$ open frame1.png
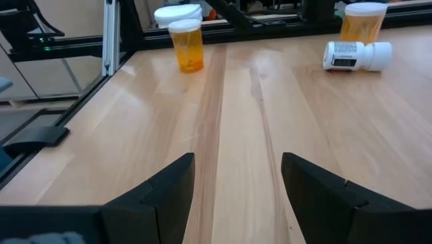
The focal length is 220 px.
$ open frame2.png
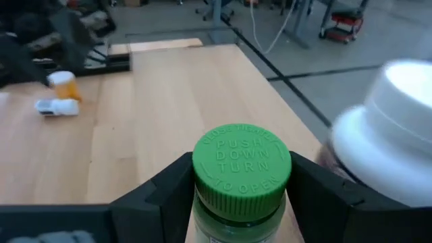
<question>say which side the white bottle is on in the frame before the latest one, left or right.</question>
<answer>right</answer>
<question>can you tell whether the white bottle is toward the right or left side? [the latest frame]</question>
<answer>left</answer>
